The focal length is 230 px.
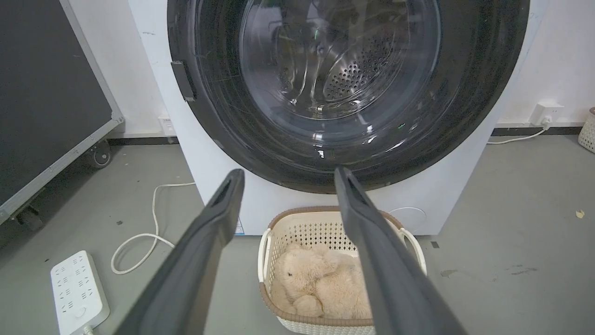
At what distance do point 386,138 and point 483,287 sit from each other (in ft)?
1.49

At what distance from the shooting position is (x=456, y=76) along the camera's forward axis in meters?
0.33

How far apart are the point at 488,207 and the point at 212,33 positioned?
888 mm

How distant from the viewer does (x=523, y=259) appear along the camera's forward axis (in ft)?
1.83

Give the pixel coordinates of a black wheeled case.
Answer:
(46, 103)

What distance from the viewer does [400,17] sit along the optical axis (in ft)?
1.12

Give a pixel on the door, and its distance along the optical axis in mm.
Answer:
(465, 93), 334 mm

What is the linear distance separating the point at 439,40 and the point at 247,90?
31.5cm

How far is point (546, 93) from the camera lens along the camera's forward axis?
0.88 meters

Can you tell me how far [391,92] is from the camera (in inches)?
16.06

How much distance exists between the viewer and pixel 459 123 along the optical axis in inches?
14.05

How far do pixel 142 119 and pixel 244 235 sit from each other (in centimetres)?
81.6

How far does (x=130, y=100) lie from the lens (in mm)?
1008

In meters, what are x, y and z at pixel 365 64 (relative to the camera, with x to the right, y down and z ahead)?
(0.122, -0.170, 0.393)

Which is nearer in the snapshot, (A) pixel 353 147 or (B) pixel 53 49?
(A) pixel 353 147

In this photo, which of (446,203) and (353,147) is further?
(446,203)

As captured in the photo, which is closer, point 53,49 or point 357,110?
point 357,110

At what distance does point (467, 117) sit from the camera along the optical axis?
348 mm

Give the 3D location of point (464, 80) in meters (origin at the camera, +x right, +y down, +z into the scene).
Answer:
(0.249, -0.121, 0.326)
